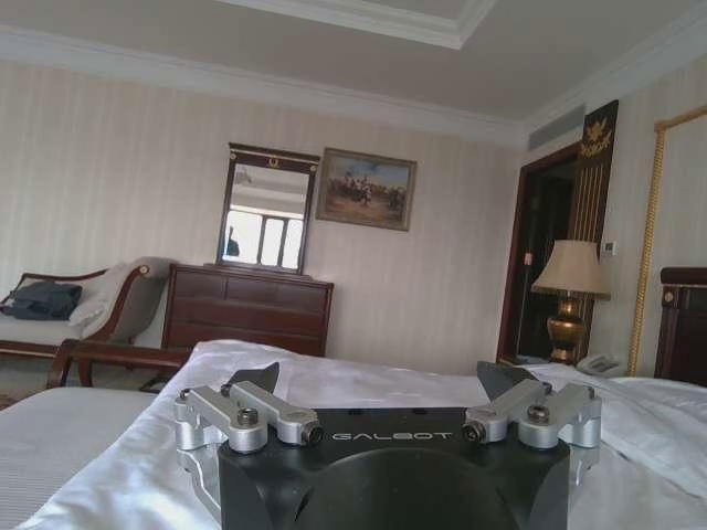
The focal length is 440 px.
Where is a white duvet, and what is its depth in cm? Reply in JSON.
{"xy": [365, 381], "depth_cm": 137.9}
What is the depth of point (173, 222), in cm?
349.9
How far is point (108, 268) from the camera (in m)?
3.376
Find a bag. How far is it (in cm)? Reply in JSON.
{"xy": [43, 299], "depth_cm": 286.6}
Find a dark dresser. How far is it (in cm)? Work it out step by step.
Pixel: (245, 313)
Edge pixels: (167, 305), (328, 313)
Size in the image = sqrt((328 - 167)^2 + (313 - 305)^2) = 161 px
Actual size ≈ 113.1 cm
Distance = focal length * actual size / size in the image = 440 * 113.1 / 161 = 309.1 cm
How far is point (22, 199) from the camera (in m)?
3.347
